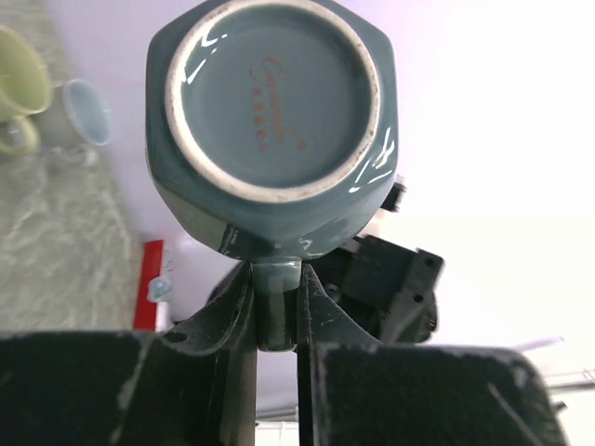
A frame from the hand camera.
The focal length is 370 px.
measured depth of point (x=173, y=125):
4.0 inches
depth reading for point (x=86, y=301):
20.9 inches
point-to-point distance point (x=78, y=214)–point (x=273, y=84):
21.6 inches
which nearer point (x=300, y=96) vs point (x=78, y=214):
point (x=300, y=96)
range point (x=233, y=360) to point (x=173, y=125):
2.6 inches
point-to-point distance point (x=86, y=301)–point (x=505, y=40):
31.4 inches
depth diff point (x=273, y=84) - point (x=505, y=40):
-20.0 inches
